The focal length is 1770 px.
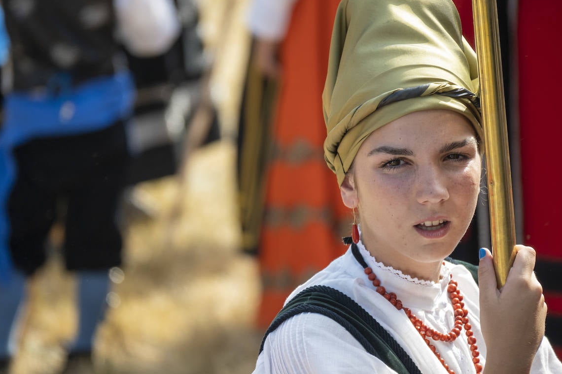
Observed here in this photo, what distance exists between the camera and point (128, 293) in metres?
8.32

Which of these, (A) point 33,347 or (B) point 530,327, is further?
(A) point 33,347

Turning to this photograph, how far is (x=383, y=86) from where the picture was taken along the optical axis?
267cm

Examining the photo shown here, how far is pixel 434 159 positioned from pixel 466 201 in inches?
3.5

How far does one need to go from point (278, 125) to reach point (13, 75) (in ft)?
3.79

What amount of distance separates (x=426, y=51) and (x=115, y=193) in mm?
4351

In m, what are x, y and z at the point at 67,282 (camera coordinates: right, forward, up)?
(-1.05, 8.63, -0.47)

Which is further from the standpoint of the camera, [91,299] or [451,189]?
[91,299]

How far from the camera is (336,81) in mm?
2844

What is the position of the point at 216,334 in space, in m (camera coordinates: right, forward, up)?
(-0.27, 7.46, -0.62)

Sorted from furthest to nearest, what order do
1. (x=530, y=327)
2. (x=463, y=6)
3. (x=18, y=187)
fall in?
(x=18, y=187), (x=463, y=6), (x=530, y=327)

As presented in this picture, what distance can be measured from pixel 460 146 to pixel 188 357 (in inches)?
180

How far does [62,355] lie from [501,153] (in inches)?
199

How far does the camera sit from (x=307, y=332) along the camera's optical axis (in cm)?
263

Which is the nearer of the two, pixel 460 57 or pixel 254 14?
pixel 460 57

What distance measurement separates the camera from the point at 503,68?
4.78 metres

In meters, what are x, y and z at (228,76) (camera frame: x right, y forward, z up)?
(-0.45, 14.88, 0.93)

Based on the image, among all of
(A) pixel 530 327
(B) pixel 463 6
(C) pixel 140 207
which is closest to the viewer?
(A) pixel 530 327

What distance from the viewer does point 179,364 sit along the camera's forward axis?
23.3 feet

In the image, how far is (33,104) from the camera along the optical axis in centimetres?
670

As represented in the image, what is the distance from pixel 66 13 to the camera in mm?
6501

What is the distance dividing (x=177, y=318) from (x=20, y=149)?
4.67 ft

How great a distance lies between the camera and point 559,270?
4.71 m
